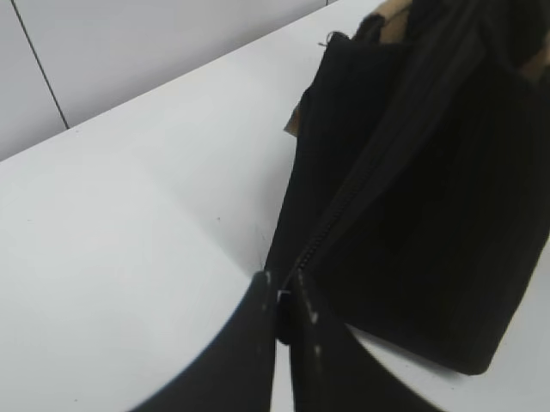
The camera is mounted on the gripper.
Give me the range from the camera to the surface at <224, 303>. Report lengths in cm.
The surface at <224, 303> sits about 32.5 cm away.

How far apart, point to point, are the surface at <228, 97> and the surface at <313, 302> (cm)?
The distance is about 40.3 cm.

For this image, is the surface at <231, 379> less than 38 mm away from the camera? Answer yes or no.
No.

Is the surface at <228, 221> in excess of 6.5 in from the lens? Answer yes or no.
Yes.

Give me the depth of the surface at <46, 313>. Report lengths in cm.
Maybe 31.1 cm.

